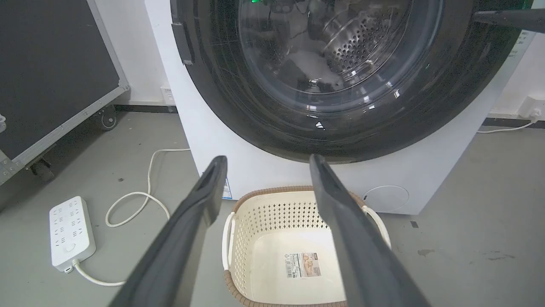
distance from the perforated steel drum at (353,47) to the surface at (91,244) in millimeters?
803mm
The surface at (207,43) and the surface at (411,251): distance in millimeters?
664mm
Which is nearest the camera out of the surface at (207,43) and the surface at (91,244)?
The surface at (207,43)
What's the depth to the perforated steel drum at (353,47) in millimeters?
368mm
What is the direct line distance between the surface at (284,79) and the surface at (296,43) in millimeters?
67mm
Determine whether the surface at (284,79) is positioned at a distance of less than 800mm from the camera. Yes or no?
Yes
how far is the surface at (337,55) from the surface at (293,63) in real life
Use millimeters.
82mm
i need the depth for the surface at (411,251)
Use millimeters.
522mm
